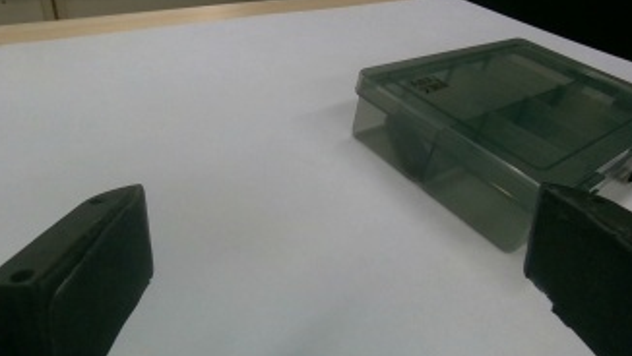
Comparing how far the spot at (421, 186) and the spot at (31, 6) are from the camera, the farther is the spot at (31, 6).
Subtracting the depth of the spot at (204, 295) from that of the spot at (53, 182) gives 1.4 inches.
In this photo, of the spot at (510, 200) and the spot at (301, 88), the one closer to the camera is the spot at (510, 200).
